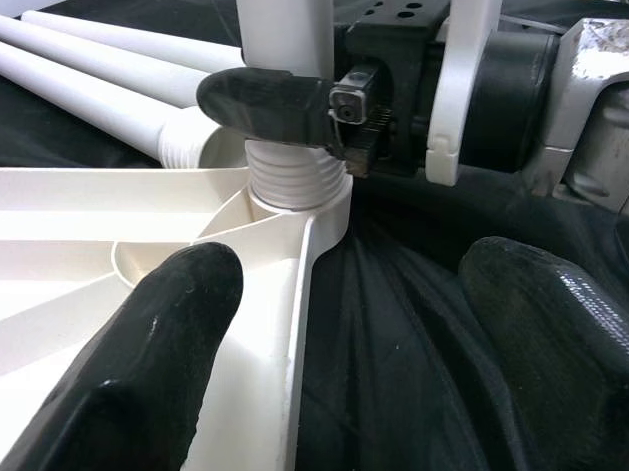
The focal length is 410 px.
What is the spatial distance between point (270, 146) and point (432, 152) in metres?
0.069

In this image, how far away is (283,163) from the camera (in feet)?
0.564

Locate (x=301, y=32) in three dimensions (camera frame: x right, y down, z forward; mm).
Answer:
(-5, -71, 141)

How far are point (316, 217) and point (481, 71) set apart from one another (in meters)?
0.090

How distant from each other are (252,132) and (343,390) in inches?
4.10

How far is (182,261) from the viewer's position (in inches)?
3.16

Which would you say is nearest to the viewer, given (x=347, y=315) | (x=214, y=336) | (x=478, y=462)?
(x=214, y=336)

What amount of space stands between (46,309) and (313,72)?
5.34 inches

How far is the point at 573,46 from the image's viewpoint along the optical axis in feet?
0.368

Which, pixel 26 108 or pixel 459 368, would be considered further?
pixel 26 108

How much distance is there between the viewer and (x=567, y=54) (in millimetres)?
113

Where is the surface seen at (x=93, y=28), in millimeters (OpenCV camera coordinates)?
(-195, -183, 358)

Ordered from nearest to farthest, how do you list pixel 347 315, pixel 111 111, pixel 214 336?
pixel 214 336 < pixel 347 315 < pixel 111 111

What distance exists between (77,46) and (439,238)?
0.327 meters

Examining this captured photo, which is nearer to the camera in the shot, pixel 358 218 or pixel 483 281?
pixel 483 281

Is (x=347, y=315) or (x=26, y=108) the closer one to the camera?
(x=347, y=315)

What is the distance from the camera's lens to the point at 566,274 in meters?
0.068

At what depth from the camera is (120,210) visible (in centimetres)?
22.0

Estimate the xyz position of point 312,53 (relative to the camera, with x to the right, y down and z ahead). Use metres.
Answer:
(-0.001, -0.066, 0.147)

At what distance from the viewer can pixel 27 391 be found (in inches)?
6.04

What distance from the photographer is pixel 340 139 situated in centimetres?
13.9

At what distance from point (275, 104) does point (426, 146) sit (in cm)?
5.4

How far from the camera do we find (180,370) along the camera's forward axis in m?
0.065
